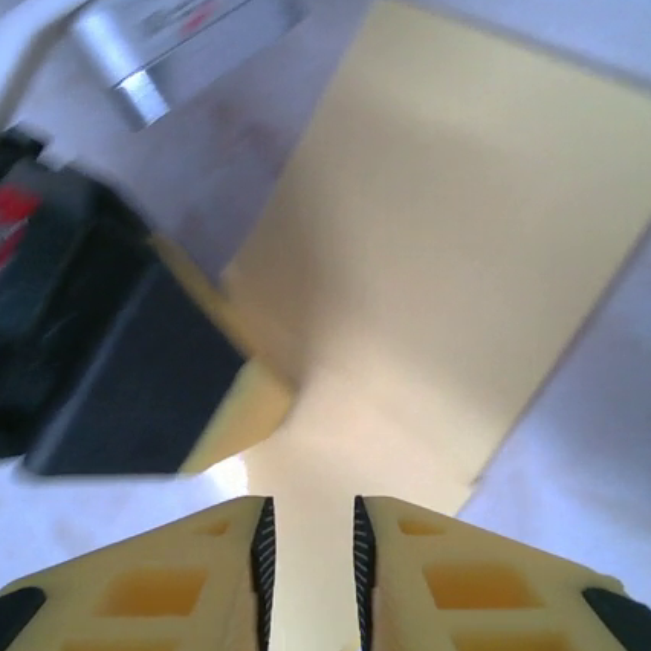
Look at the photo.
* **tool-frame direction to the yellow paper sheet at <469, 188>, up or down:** Up.
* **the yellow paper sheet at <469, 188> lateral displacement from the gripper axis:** Right: 0.04 m.
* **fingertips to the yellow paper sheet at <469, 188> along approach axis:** 0.09 m.
